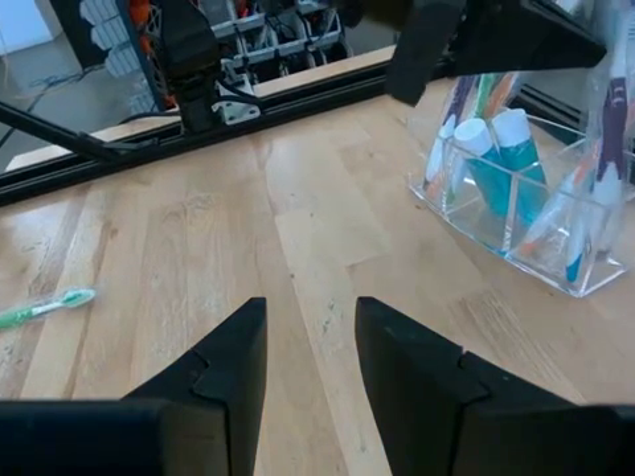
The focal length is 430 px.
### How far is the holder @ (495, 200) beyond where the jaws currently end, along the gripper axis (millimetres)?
219mm

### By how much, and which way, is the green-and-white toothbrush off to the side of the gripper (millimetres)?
Left 261mm

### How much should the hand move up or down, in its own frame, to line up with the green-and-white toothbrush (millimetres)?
Down 157mm

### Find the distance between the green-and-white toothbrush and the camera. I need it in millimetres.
405mm

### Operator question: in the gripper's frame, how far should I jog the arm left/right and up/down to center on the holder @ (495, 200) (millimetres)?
Right 161mm, down 30mm

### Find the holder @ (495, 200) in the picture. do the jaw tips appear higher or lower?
Lower

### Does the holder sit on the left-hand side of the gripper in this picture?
No

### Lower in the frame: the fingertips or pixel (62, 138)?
The fingertips

